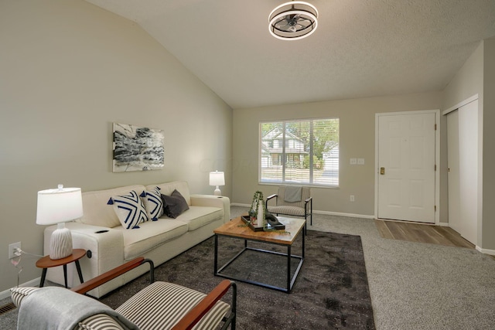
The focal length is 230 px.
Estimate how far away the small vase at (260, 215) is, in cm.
249.8
